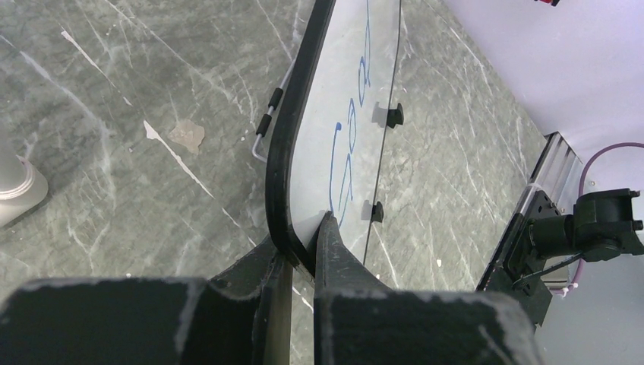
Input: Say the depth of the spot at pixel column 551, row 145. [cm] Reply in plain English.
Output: The spot at pixel column 551, row 145 appears at a camera distance of 68 cm.
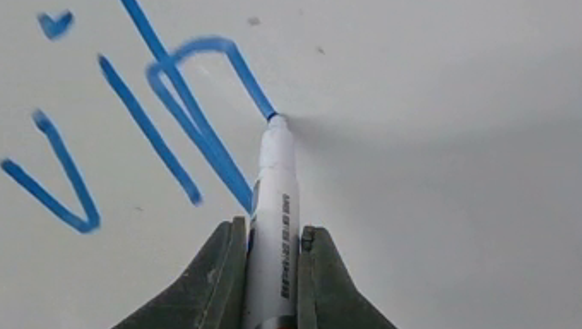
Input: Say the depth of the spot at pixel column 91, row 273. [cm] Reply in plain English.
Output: The spot at pixel column 91, row 273 appears at a camera distance of 20 cm.
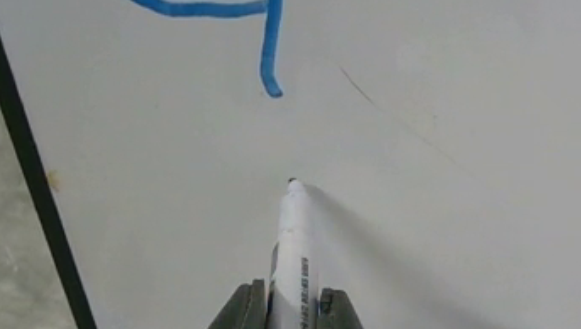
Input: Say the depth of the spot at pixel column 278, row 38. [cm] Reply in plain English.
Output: The spot at pixel column 278, row 38 appears at a camera distance of 18 cm.
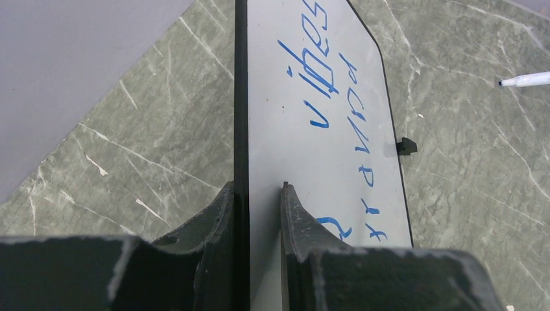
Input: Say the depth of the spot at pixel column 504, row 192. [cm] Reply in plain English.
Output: The spot at pixel column 504, row 192 appears at a camera distance of 37 cm.
